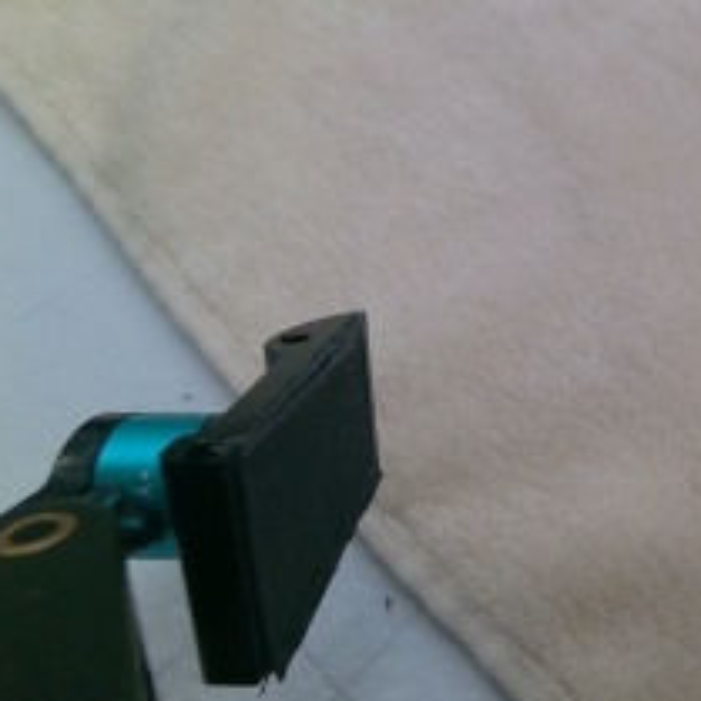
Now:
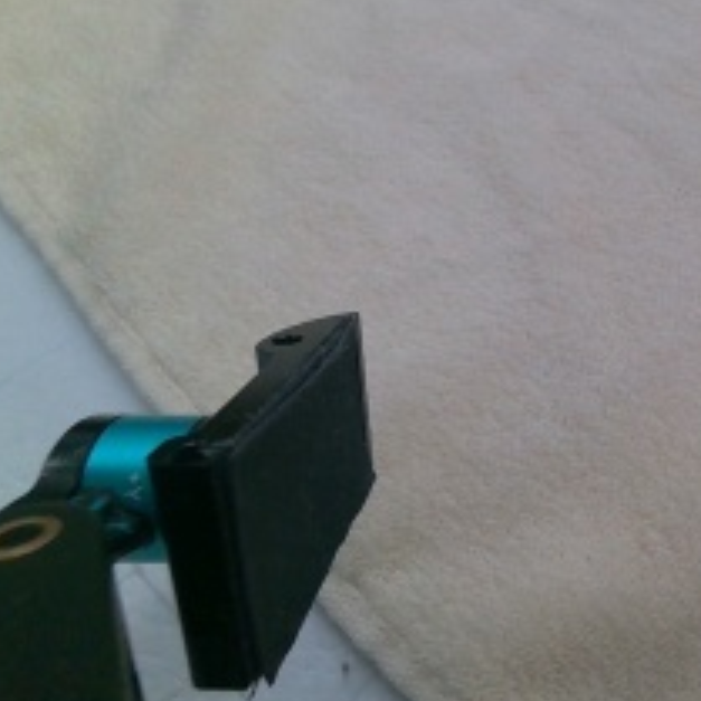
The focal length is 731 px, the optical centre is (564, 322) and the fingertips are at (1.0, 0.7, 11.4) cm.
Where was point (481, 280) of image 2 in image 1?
[526, 215]
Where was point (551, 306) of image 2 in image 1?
[599, 244]
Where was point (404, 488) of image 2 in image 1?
[448, 422]
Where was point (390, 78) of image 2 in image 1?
[430, 12]
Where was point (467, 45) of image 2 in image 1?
out of view
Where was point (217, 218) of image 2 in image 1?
[253, 149]
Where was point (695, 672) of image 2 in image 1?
out of view
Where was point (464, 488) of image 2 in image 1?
[511, 424]
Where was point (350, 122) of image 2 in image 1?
[389, 55]
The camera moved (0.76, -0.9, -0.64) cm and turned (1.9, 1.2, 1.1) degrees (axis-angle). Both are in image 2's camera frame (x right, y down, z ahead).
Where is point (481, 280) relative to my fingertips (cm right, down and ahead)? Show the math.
Match in image 1: (526, 215)
Lens distortion: small
Without the rotation = (526, 215) rotated by (-1.9, -1.2, -1.1) degrees = (509, 240)
Parallax in y = 240 - 280 = -40 px
Pixels from centre = 240 - 322 = -82 px
Depth = (focal length * move down - pixels from centre * move ahead) / parallax = (731 * (-0.9) - (-82) * (-0.64)) / (-40) = (-657.9 - 52.48) / (-40) = -710.38 / (-40) = 17.8 cm
Right of the camera = (x - centre x) * depth / focal length = (481 - 564) * 17.8 / 731 = -2.0 cm
Down from the camera = (y - centre y) * depth / focal length = (280 - 322) * 17.8 / 731 = -1.0 cm
Offset = (right, down, depth) - fingertips = (-2.0, -1.0, 17.8) - (1.0, 0.7, 11.4) = (-3.0, -1.7, 6.4) cm
Between the fingers? no
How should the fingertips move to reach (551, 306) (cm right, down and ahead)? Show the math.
Match in image 1: (599, 244)
Lens distortion: small
Without the rotation = (599, 244) rotated by (-1.9, -1.2, -1.1) degrees = (582, 268)
Parallax in y = 268 - 306 = -38 px
Pixels from centre = 268 - 322 = -54 px
Depth = (focal length * move down - pixels from centre * move ahead) / parallax = (731 * (-0.9) - (-54) * (-0.64)) / (-38) = (-657.9 - 34.56) / (-38) = -692.46 / (-38) = 18.2 cm
Right of the camera = (x - centre x) * depth / focal length = (551 - 564) * 18.2 / 731 = -0.3 cm
Down from the camera = (y - centre y) * depth / focal length = (306 - 322) * 18.2 / 731 = -0.4 cm
Offset = (right, down, depth) - fingertips = (-0.3, -0.4, 18.2) - (1.0, 0.7, 11.4) = (-1.3, -1.1, 6.8) cm
Between the fingers? no
